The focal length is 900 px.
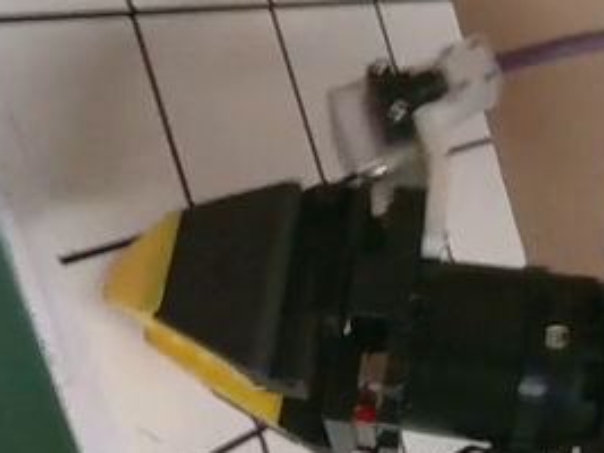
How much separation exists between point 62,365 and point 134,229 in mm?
72

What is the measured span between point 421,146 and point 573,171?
39.4 centimetres

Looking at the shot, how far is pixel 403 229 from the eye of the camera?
0.26m

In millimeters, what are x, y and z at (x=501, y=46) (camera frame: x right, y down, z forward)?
(144, -131, 690)

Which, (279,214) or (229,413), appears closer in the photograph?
(279,214)

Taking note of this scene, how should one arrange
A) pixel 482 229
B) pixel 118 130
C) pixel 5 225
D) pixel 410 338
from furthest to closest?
pixel 482 229
pixel 118 130
pixel 5 225
pixel 410 338

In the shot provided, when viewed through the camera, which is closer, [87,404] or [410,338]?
[410,338]

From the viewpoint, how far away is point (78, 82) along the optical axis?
1.231ft

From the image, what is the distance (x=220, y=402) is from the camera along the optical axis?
1.298 ft

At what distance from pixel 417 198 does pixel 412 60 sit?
0.33m

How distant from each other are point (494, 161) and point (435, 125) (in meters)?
0.34

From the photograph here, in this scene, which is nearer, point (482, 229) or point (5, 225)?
point (5, 225)

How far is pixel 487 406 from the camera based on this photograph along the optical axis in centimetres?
26.8

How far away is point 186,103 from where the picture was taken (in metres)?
0.42

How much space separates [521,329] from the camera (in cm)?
26.8

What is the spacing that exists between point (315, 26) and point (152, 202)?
173mm

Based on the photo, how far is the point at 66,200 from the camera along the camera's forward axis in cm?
35.7

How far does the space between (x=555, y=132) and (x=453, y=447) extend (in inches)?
10.27

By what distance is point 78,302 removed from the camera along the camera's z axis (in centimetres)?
34.9

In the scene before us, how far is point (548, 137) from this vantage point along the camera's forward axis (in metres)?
0.68

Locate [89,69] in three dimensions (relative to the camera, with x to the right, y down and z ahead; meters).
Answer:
(-0.091, -0.067, 0.381)

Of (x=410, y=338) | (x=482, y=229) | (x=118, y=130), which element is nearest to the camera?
(x=410, y=338)

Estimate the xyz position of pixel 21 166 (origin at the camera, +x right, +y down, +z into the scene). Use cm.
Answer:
(-10.9, -2.3, 34.1)
